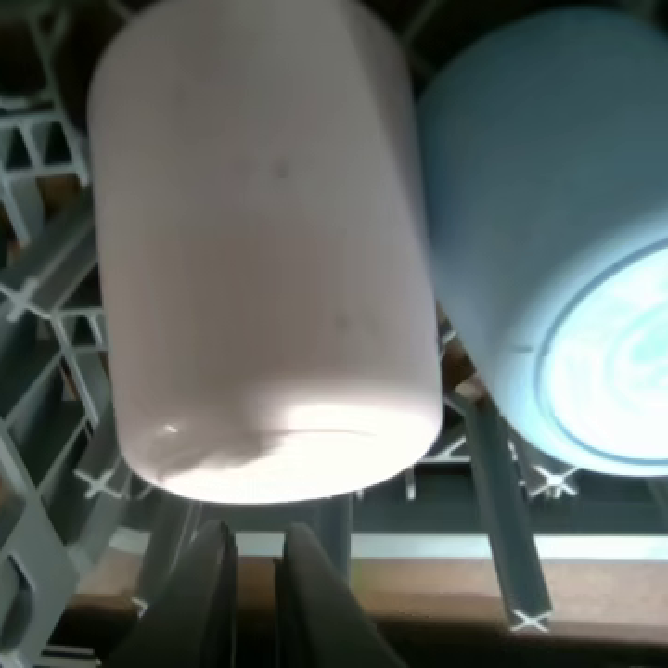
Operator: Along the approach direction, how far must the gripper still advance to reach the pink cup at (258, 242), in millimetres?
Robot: 27 millimetres
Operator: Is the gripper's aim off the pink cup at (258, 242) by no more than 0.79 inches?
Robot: No
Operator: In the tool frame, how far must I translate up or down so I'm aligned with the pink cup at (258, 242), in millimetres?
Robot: 43 millimetres up
